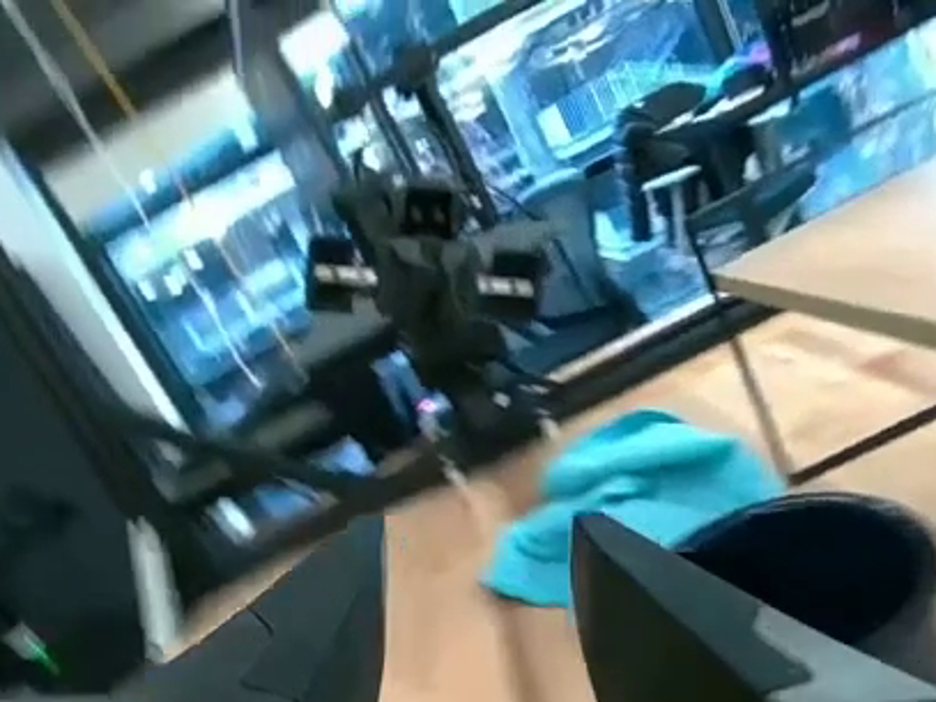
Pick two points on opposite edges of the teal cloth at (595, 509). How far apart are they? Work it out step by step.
Actual size ~ 18.7 cm
Edge pixels: (489, 566), (733, 437)
Apparent size = sqrt((733 - 489)**2 + (566 - 437)**2) = 276 px
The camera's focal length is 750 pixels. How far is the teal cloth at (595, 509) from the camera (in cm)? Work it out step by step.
Distance from the camera = focal length * actual size / apparent size = 750 * 18.7 / 276 = 50.8 cm
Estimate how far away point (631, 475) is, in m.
0.53
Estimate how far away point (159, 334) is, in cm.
382.6
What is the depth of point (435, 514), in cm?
72.0
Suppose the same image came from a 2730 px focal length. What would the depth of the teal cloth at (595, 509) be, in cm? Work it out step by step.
Distance from the camera = focal length * actual size / apparent size = 2730 * 18.7 / 276 = 185.0 cm
